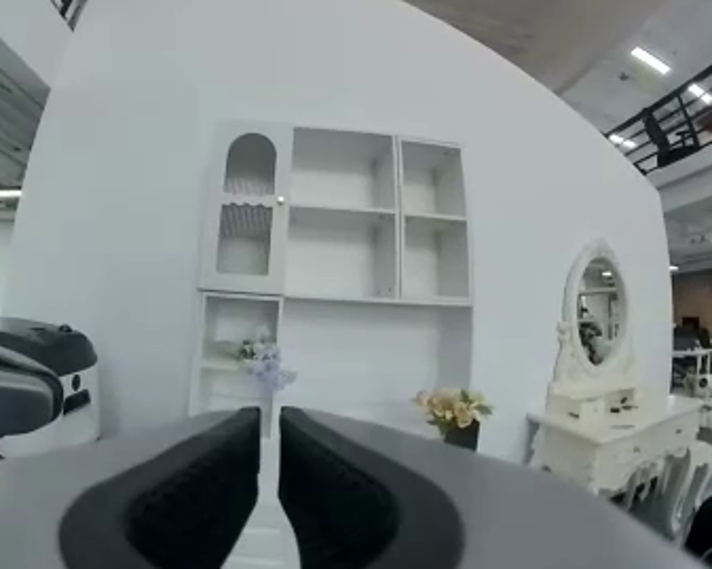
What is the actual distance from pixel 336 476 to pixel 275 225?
3.442 ft

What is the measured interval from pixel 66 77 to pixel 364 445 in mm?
2241

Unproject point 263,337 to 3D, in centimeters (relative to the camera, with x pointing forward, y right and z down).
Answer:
(112.2, -33.0, 19.7)

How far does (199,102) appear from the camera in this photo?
126.8 centimetres

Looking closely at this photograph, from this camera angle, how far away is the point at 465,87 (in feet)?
5.314

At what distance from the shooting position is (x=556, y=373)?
160.8 centimetres

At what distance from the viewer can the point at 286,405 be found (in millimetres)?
1275

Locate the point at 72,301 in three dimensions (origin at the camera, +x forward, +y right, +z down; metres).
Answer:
(1.080, -1.255, 0.107)

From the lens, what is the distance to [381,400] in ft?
4.508

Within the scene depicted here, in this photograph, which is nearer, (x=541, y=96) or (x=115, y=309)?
(x=115, y=309)

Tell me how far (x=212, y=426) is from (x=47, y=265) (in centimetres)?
168.8

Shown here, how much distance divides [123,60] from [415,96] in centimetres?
161.4

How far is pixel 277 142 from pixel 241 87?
561 mm

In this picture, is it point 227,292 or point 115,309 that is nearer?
point 227,292

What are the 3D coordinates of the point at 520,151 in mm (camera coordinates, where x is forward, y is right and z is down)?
(1661, 935, -701)

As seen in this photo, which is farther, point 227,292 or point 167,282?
point 167,282

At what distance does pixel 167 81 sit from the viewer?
1235mm

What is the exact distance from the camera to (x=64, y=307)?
106.8 cm

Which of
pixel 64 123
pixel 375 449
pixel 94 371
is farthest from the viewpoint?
pixel 64 123

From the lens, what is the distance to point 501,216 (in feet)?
5.204

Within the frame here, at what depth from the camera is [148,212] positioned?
1188 millimetres

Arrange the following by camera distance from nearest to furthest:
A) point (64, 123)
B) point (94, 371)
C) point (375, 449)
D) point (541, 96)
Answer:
point (375, 449) → point (94, 371) → point (64, 123) → point (541, 96)

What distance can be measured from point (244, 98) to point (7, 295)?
5.178 feet
